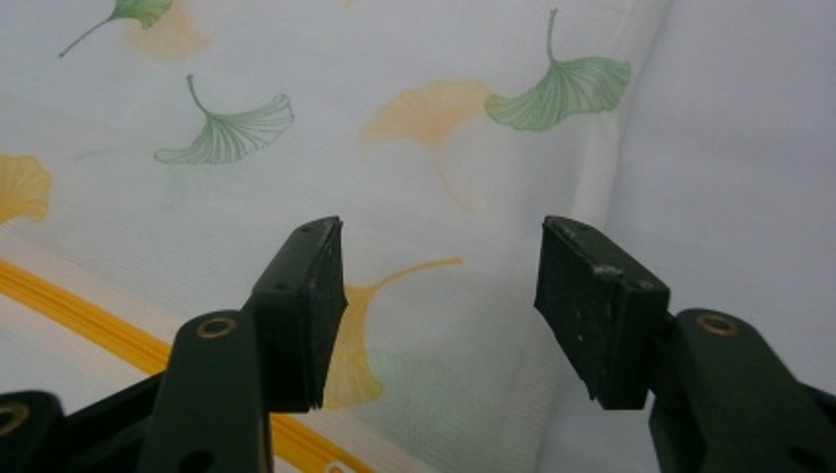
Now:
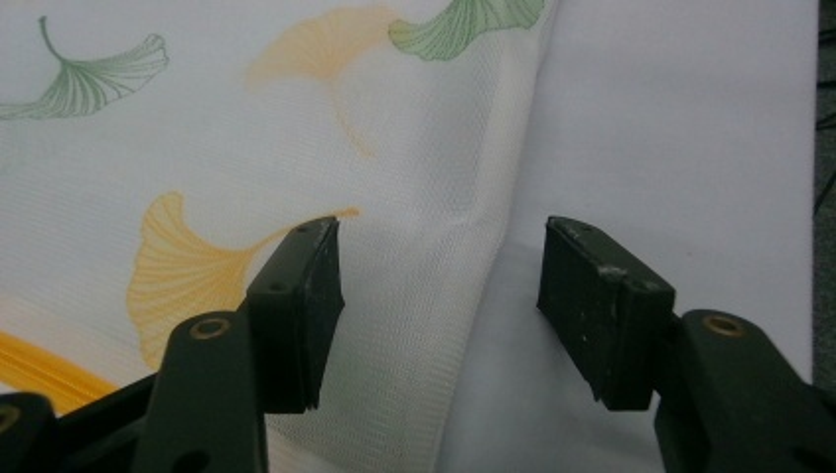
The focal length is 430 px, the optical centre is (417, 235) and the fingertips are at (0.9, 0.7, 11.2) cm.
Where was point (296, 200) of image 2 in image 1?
[408, 246]
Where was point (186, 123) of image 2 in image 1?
[312, 174]
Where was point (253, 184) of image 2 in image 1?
[370, 230]
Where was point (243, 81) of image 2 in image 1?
[359, 140]
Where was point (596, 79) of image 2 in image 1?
[670, 157]
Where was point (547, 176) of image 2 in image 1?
[626, 236]
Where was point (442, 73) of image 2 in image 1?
[534, 143]
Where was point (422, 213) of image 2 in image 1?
[517, 264]
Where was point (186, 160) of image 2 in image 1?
[313, 207]
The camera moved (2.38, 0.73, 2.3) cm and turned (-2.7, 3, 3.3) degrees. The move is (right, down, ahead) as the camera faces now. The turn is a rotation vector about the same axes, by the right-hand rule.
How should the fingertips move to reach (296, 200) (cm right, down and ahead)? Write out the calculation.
In image 1: (408, 246)
Lens distortion: small
Without the rotation = (408, 246) rotated by (2.7, -3, -3.3) degrees = (386, 227)
Parallax in x = 386 - 296 = 90 px
Pixels from centre = 386 - 417 = -31 px
Depth = (focal length × move right - pixels from centre × move ahead) / parallax = (430 × 2.38 - (-31) × 2.3) / 90 = (1023.4 - (-71.3)) / 90 = 1094.7 / 90 = 12.2 cm
Right of the camera = (x - centre x) × depth / focal length = (296 - 417) × 12.2 / 430 = -3.4 cm
Down from the camera = (y - centre y) × depth / focal length = (200 - 235) × 12.2 / 430 = -1.0 cm
From the fingertips = (right, down, depth) - fingertips = (-3.4, -1.0, 12.2) - (0.9, 0.7, 11.2) = (-4.3, -1.7, 1.0) cm
Would the fingertips close on that exact spot? maybe
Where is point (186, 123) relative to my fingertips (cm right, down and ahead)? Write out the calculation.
In image 1: (312, 174)
Lens distortion: small
Without the rotation = (312, 174) rotated by (2.7, -3, -3.3) degrees = (283, 159)
Parallax in x = 283 - 186 = 97 px
Pixels from centre = 283 - 417 = -134 px
Depth = (focal length × move right - pixels from centre × move ahead) / parallax = (430 × 2.38 - (-134) × 2.3) / 97 = (1023.4 - (-308.2)) / 97 = 1331.6 / 97 = 13.7 cm
Right of the camera = (x - centre x) × depth / focal length = (186 - 417) × 13.7 / 430 = -7.4 cm
Down from the camera = (y - centre y) × depth / focal length = (123 - 235) × 13.7 / 430 = -3.6 cm
From the fingertips = (right, down, depth) - fingertips = (-7.4, -3.6, 13.7) - (0.9, 0.7, 11.2) = (-8.3, -4.3, 2.5) cm
Would the fingertips close on that exact spot? no
